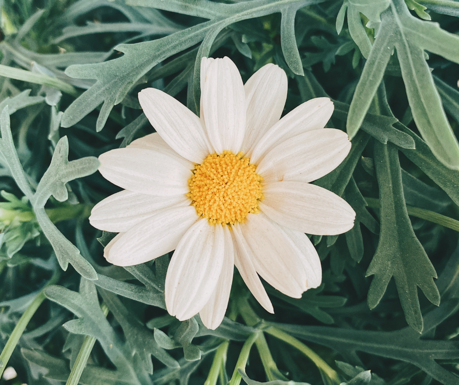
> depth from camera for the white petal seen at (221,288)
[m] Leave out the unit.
0.111
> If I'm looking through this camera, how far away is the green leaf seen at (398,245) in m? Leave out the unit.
0.118
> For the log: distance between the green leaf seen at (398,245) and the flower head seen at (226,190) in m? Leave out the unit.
0.040
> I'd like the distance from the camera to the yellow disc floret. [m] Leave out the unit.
0.110
